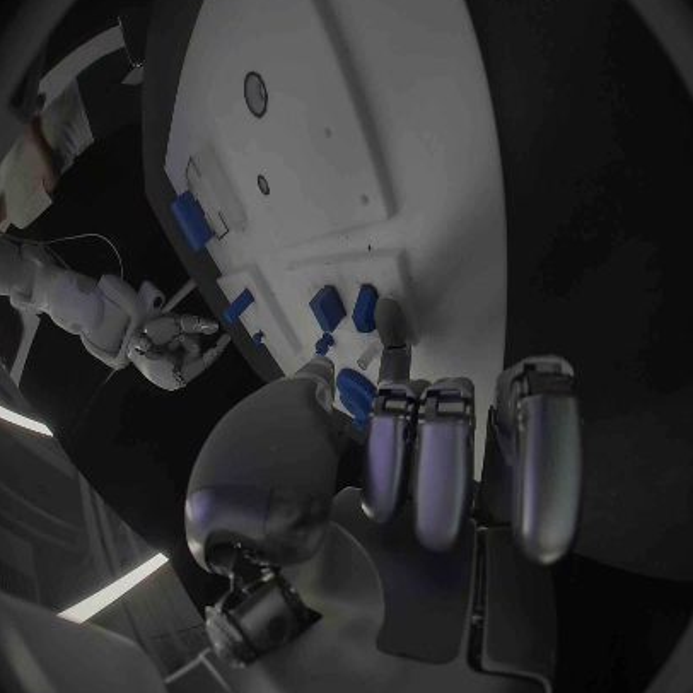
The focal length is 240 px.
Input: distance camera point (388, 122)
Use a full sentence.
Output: From the viewpoint of this photo, point (388, 122) is 8.0 centimeters away.
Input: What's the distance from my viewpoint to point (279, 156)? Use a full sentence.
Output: The distance from the camera to point (279, 156) comes out to 11.6 centimeters.
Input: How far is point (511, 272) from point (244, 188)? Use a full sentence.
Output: The distance of point (511, 272) from point (244, 188) is about 19.6 centimeters.
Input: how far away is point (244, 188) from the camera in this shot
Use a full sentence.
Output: Measured from the camera, point (244, 188) is 16.9 centimeters away.
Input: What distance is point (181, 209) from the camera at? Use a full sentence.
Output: Point (181, 209) is at a depth of 21.7 centimeters.
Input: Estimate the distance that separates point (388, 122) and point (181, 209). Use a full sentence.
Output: Point (388, 122) and point (181, 209) sit about 25.8 centimeters from each other.
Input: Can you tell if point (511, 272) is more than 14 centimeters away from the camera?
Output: No
